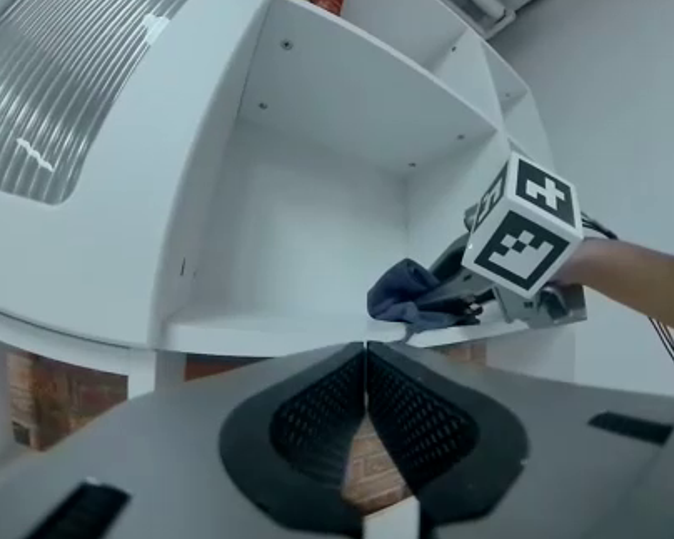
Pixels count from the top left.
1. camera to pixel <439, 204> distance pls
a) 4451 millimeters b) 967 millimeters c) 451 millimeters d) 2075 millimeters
c)
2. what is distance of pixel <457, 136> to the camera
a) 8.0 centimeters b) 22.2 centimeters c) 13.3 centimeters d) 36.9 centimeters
d)
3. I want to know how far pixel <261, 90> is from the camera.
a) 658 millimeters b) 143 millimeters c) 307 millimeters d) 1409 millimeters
c)
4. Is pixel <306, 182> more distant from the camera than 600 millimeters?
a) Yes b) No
b)
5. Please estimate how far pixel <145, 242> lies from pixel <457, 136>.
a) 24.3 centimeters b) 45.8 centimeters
b)
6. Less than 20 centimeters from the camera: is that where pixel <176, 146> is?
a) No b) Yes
b)
